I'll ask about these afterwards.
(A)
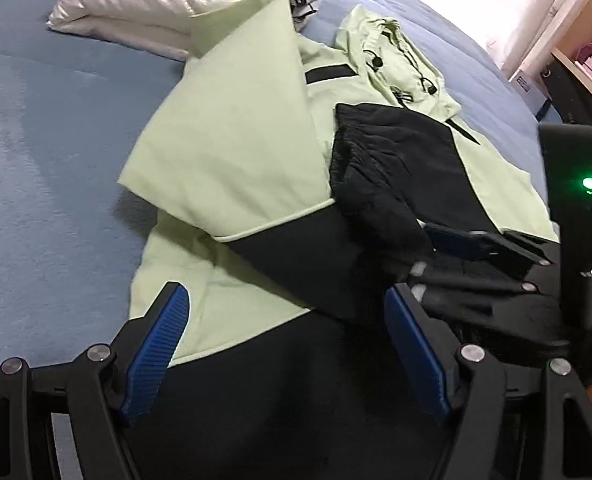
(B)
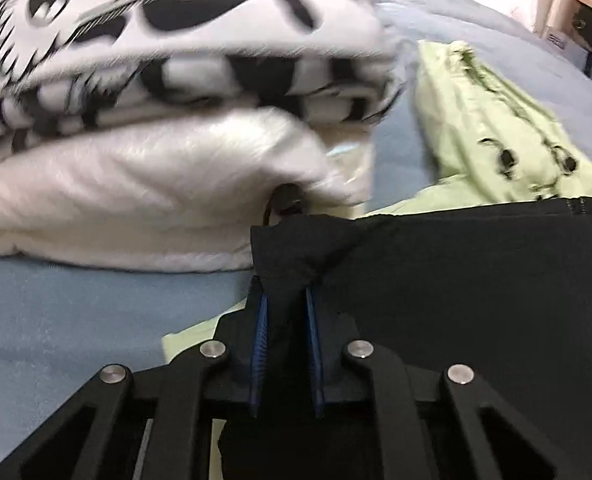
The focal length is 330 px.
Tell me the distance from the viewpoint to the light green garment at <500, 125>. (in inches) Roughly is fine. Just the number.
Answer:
11
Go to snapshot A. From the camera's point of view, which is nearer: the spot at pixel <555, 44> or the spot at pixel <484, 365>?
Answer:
spot at pixel <484, 365>
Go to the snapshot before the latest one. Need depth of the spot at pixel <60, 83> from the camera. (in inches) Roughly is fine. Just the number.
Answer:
8
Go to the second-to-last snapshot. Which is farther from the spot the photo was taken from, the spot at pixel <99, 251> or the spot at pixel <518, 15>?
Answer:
spot at pixel <518, 15>
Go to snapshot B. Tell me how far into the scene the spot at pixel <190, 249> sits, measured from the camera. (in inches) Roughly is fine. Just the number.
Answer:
6
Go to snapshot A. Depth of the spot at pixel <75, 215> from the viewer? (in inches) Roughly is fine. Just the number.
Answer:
7
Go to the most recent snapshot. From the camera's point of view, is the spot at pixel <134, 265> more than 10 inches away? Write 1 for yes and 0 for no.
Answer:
0
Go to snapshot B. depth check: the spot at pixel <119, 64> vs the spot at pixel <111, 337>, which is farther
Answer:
spot at pixel <111, 337>
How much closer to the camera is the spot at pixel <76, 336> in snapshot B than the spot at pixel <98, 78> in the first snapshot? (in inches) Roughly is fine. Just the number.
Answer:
4
